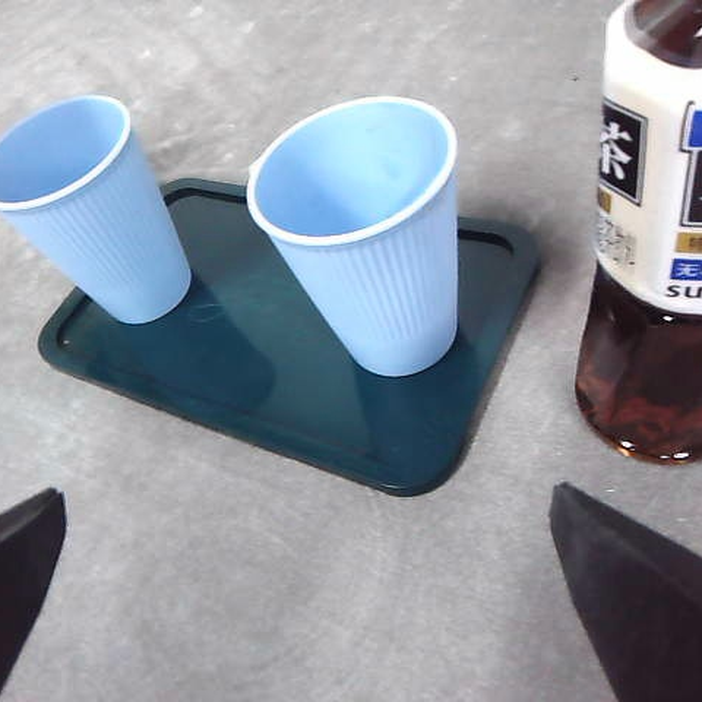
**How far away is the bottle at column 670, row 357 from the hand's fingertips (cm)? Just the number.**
14

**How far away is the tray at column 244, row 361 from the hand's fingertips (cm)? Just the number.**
23

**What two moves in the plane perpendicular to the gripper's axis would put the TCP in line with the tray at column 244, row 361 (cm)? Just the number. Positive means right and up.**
[-3, -6]

